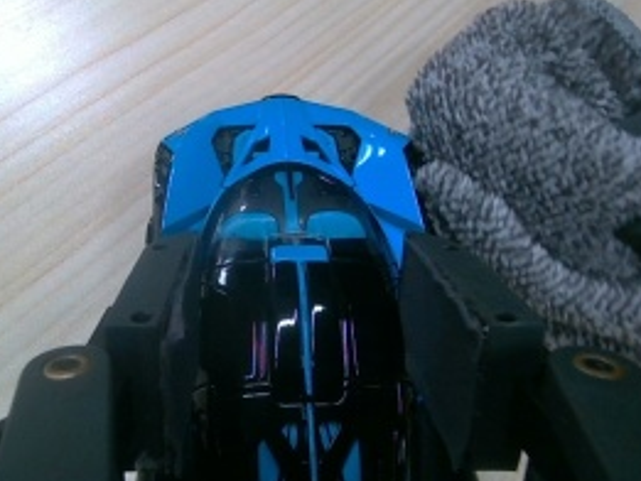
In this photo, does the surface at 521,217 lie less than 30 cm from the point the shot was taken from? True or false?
true

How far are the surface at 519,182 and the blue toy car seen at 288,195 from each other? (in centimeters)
Best guess: 5.5 cm.

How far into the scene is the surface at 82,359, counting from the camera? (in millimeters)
About 65 mm.

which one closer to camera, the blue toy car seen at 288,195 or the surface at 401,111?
The blue toy car seen at 288,195, it seems.

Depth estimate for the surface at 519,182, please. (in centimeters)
12.8 cm from the camera.

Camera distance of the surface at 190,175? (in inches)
4.3 in, roughly.

